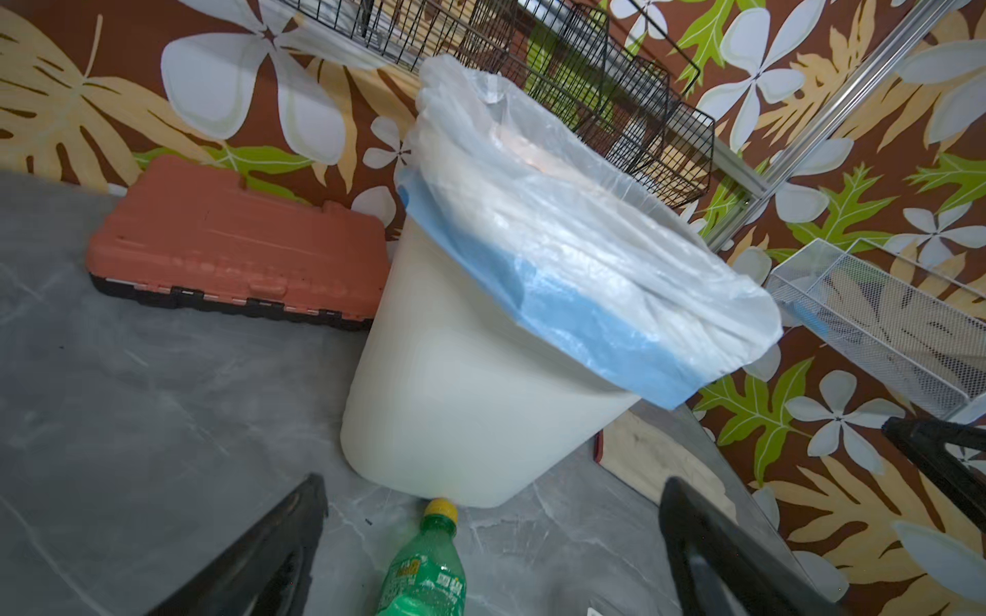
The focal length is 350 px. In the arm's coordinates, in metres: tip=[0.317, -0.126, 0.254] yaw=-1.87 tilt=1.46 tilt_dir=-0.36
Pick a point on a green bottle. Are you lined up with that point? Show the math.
Green bottle: at (426, 576)
Where the gripper would land if it went straight down: below the image
Offset right in the image ~ 0.053 m
Offset up in the image ~ 0.053 m
Image right, in the arm's axes = (cos(yaw), sin(yaw)) = (cos(-1.87), sin(-1.87)) = (-0.295, -0.956)
Image up, in the arm's axes = (-sin(yaw), cos(yaw)) = (0.956, -0.295)
Move = offset right * image right + offset up * image up = 0.053 * (-0.295, -0.956) + 0.053 * (0.956, -0.295) = (0.035, -0.066) m
Target = tip + move = (0.317, -0.126) + (0.035, -0.066) = (0.352, -0.192) m
Length of the move = sqrt(0.035**2 + (-0.066)**2) = 0.075 m
Lined up (within 0.02 m)? 0.075 >= 0.02, so no
